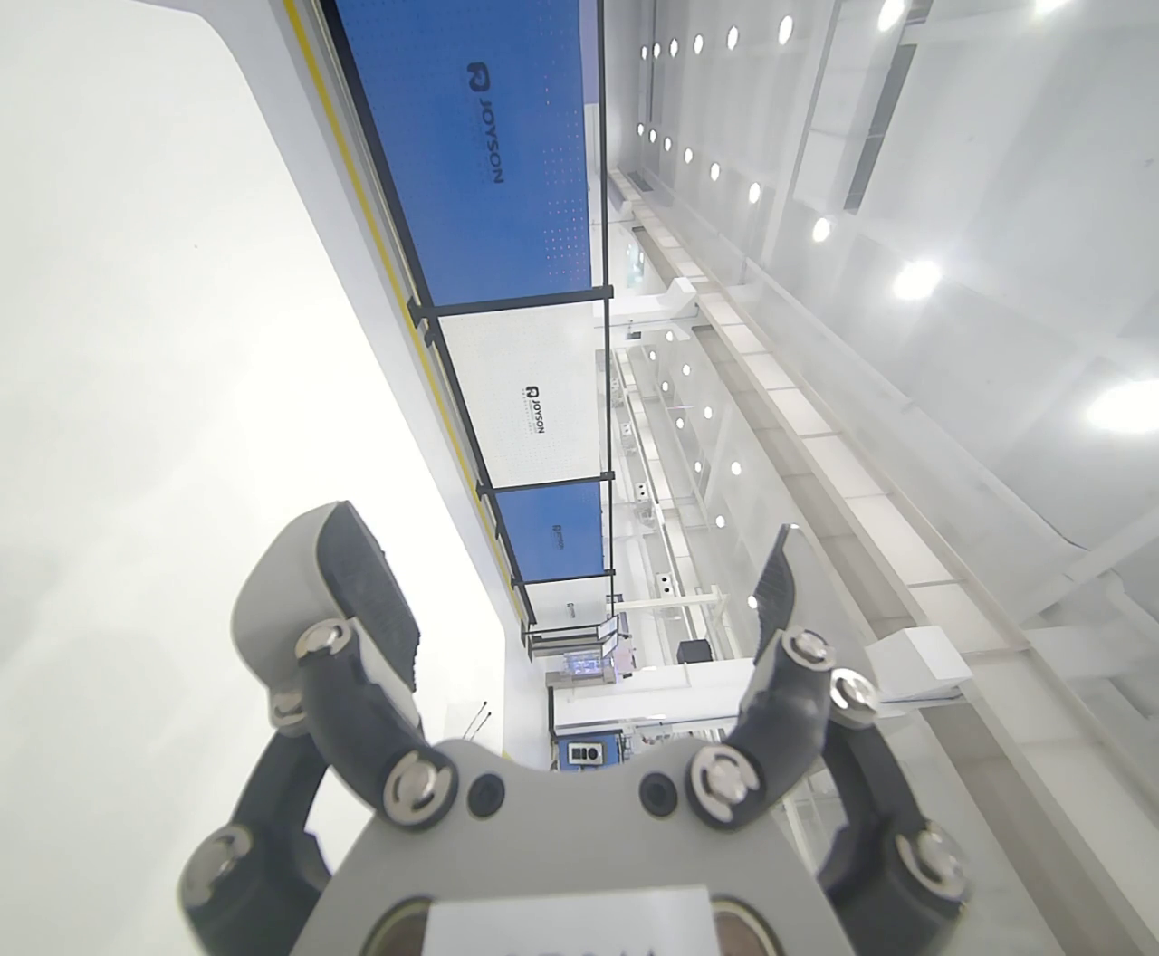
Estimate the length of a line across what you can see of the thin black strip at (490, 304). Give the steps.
True span ≈ 89.0 cm
Edge pixels: (420, 313), (613, 291)
Apparent span = sqrt((613 - 420)^2 + (313 - 291)^2) = 194 px
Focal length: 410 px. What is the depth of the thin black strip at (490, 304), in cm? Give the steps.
Depth = focal length * true span / apparent span = 410 * 89.0 / 194 = 188.1 cm
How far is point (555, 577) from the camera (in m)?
3.455
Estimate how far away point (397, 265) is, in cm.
181.1
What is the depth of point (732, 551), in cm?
555.1
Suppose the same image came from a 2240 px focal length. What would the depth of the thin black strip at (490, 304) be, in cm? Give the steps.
Depth = focal length * true span / apparent span = 2240 * 89.0 / 194 = 1027.6 cm
